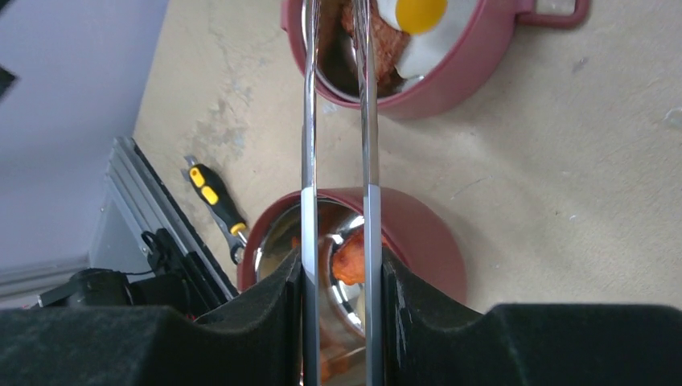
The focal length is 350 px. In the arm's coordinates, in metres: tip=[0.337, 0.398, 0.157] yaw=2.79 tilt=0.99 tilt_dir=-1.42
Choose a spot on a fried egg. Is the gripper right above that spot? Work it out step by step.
Fried egg: pixel (432, 19)
Where the gripper would land: (417, 243)
Offset right in the image ≈ -0.005 m (as if seen from straight overhead; perspective puts the point's pixel right of the landing spot)
Offset up in the image ≈ 0.152 m
Image right, in the arm's axes = (cos(yaw), sin(yaw)) = (cos(2.79), sin(2.79)) = (-0.939, 0.344)
Image up, in the arm's axes = (-sin(yaw), cos(yaw)) = (-0.344, -0.939)
Move = offset right * image right + offset up * image up = -0.005 * (-0.939, 0.344) + 0.152 * (-0.344, -0.939) = (-0.048, -0.144) m
Target = tip + move = (0.337, 0.398) + (-0.048, -0.144) = (0.289, 0.254) m
Length of the move = sqrt((-0.048)^2 + (-0.144)^2) = 0.152 m
Lined up (within 0.02 m)? 0.152 >= 0.02, so no
